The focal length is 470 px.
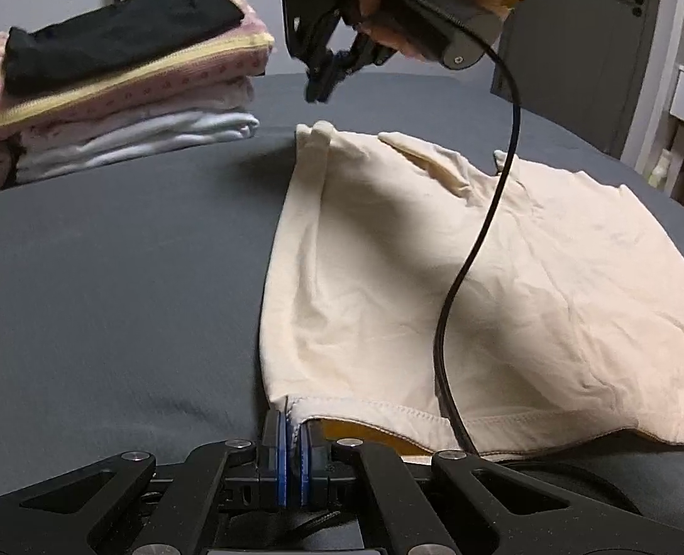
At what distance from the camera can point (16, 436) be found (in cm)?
15.8

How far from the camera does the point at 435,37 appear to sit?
250 millimetres

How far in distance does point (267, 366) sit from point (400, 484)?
5.46 inches

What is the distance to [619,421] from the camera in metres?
0.213

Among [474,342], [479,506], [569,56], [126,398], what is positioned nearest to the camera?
[479,506]

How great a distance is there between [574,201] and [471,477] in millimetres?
465

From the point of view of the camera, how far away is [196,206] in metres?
0.329

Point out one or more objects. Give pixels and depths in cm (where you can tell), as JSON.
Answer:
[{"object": "black cable", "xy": [484, 231]}, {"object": "grey bed sheet", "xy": [11, 312], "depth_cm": 21.4}]

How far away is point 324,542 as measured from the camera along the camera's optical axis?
0.144 meters

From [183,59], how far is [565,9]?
231.5 cm

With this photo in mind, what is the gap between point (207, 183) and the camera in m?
0.360

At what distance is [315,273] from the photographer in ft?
0.919

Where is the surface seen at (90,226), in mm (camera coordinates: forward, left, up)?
(289, 176, 38)

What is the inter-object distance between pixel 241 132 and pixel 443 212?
0.701 feet

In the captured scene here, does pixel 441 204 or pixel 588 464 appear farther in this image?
pixel 441 204

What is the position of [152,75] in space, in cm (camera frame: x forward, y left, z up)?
(33.8, 15.4, 17.4)

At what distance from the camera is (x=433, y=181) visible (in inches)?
17.02

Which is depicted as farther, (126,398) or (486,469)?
(126,398)
